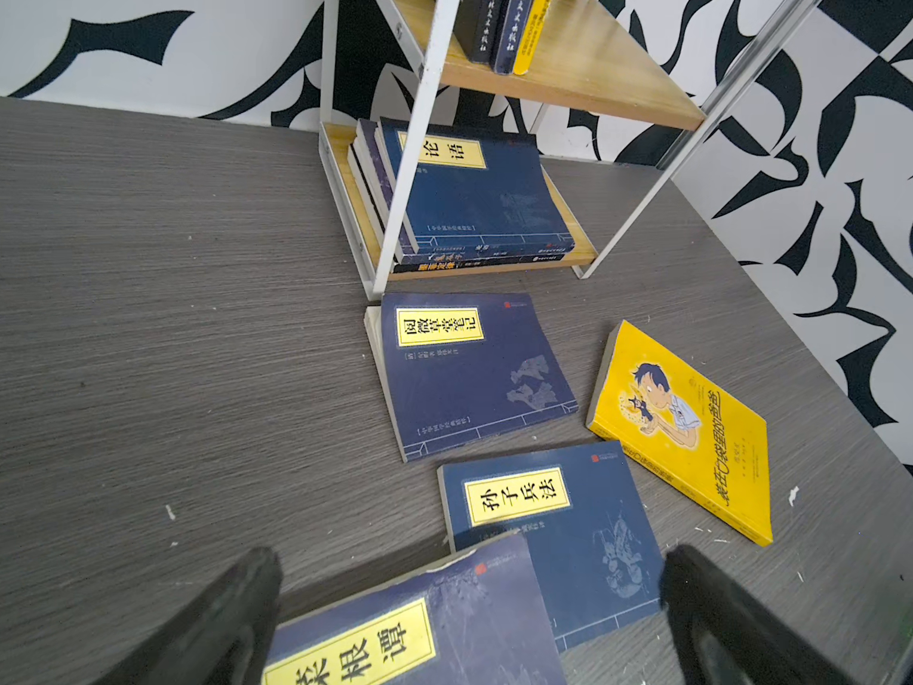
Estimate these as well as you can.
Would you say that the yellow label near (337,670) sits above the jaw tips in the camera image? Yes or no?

No.

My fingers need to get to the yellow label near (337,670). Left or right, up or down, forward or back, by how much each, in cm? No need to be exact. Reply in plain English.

About 7 centimeters to the left, 16 centimeters down and 6 centimeters forward.

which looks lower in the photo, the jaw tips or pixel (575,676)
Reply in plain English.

Pixel (575,676) is lower in the photo.

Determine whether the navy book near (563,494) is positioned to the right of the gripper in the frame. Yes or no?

yes

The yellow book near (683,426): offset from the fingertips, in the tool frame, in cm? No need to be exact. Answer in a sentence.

In the end effector's own frame, reaching the yellow book near (683,426) takes a move of 24 centimeters to the right, 18 centimeters down and 29 centimeters forward.

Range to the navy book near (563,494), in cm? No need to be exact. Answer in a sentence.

The depth is 34 centimeters.

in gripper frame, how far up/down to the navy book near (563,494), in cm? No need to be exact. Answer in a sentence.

The up/down move of the end effector in its own frame that lines it up with the navy book near (563,494) is 18 centimeters down.

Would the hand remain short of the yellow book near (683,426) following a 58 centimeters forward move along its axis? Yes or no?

no

